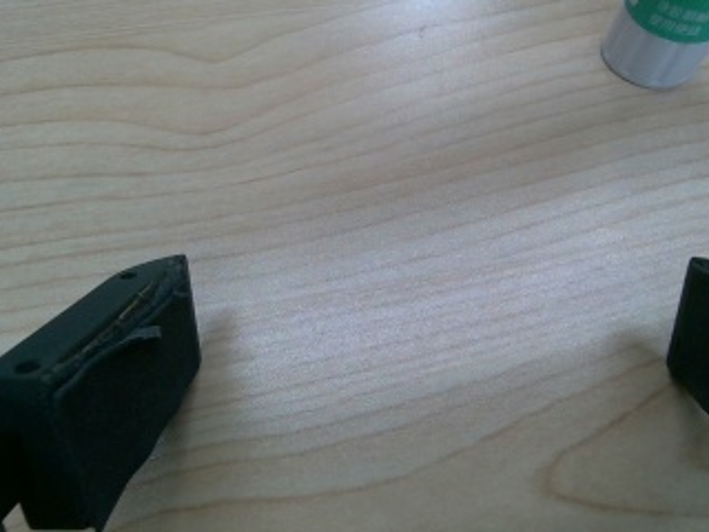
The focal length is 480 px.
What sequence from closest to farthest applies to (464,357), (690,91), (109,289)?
(109,289)
(464,357)
(690,91)

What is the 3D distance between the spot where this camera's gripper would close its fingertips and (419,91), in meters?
0.049

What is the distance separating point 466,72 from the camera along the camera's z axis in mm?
126

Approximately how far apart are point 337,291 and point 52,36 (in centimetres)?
11.5

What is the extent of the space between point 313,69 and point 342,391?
85mm

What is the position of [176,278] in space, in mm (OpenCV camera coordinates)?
(-29, 2, 80)

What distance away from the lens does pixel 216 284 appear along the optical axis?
105mm

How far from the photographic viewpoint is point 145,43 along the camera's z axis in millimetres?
137

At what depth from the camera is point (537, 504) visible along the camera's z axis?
0.273 feet

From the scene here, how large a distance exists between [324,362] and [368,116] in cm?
6.3

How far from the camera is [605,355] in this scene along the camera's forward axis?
0.304ft

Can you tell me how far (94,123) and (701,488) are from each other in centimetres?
15.6

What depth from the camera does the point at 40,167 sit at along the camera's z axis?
12.1cm

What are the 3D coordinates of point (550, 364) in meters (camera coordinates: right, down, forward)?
(0.039, 0.020, 0.093)

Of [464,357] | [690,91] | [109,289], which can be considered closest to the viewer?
[109,289]

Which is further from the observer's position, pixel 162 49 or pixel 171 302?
pixel 162 49

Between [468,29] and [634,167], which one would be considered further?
[468,29]

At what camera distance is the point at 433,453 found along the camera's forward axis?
3.46 inches

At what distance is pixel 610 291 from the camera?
9.8 centimetres

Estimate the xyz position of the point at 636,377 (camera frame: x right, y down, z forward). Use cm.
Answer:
(5.5, 2.2, 9.1)

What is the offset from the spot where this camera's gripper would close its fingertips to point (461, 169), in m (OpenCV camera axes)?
(0.009, -0.025, 0.002)

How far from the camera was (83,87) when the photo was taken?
0.132 metres

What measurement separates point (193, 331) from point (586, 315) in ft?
0.251

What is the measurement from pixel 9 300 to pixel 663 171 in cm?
15.0

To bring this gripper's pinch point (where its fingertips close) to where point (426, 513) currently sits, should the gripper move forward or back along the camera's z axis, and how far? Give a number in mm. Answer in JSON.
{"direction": "back", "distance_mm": 27}

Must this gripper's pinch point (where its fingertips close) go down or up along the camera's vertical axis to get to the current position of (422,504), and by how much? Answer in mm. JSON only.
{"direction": "down", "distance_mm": 40}

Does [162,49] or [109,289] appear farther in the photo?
[162,49]
